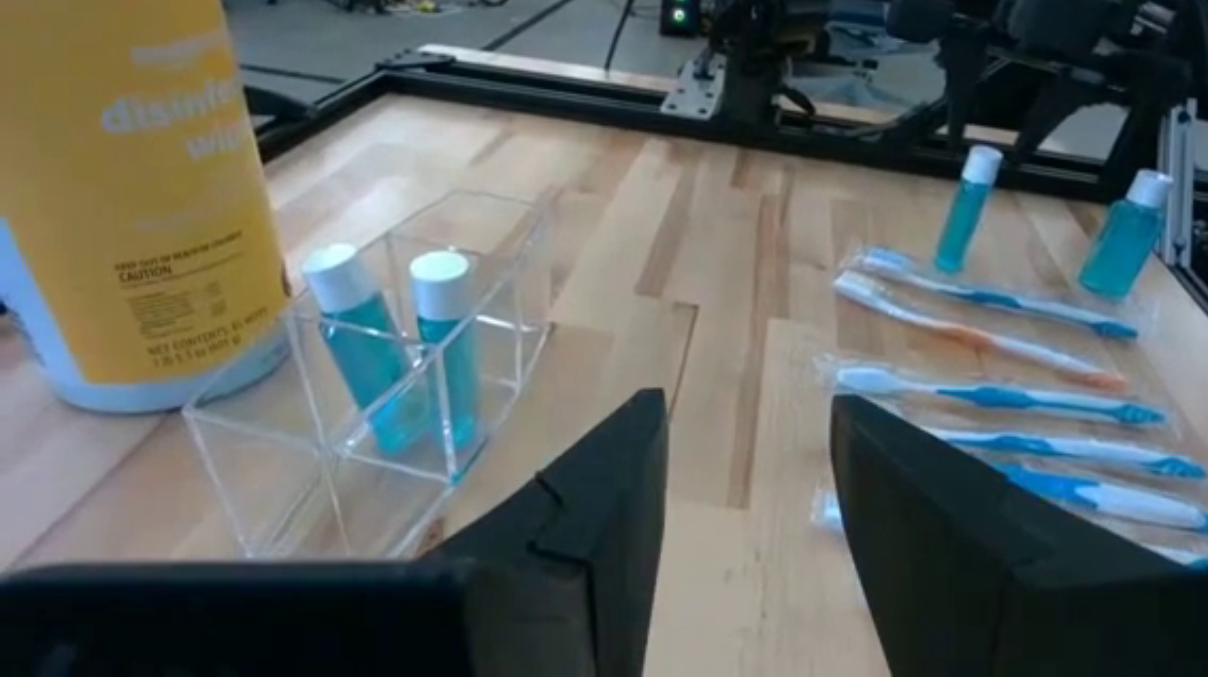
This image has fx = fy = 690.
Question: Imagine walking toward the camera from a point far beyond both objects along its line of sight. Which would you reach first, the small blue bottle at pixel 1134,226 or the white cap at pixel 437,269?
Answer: the small blue bottle

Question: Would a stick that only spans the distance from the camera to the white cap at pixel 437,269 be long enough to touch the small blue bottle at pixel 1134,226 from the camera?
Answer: no

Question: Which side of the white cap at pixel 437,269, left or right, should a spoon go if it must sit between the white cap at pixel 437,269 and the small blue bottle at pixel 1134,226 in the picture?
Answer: right

